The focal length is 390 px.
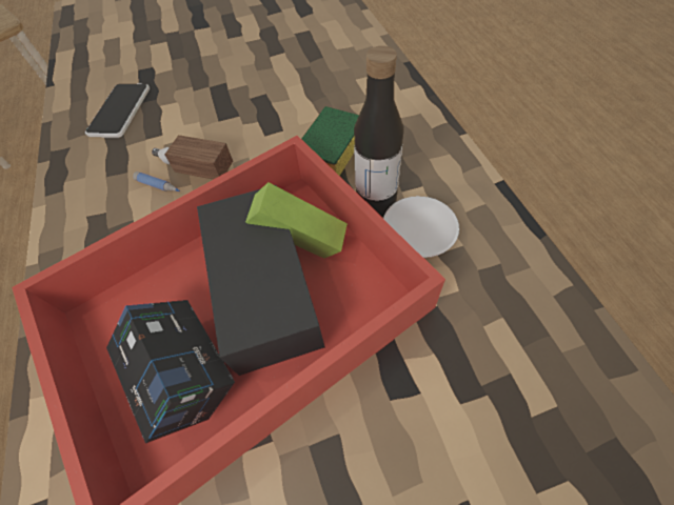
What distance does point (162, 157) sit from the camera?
25.02 inches

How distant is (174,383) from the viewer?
36.6 cm

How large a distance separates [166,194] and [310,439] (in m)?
0.431

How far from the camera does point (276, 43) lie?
0.831 m

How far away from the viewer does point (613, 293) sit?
123.9 centimetres

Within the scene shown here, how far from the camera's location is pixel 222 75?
78.3cm

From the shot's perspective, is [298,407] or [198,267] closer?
[298,407]

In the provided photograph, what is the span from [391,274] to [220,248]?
8.62 inches

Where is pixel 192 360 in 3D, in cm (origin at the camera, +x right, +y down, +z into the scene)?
(-14.8, 11.0, 39.8)

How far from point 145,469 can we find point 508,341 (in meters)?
0.425

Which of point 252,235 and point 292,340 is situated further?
point 252,235

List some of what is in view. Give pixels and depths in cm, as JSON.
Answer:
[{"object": "bottle", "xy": [378, 134], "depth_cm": 44.5}, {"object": "box", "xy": [255, 288], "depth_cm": 43.4}, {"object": "sponge", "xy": [332, 137], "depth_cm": 61.0}]

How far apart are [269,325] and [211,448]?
123 mm

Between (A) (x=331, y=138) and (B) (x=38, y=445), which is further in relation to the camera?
(A) (x=331, y=138)

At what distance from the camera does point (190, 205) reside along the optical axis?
0.518 m

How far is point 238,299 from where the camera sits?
0.429 metres

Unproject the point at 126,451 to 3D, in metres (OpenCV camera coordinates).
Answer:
(-0.227, 0.215, 0.421)

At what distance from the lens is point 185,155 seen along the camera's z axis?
607 mm
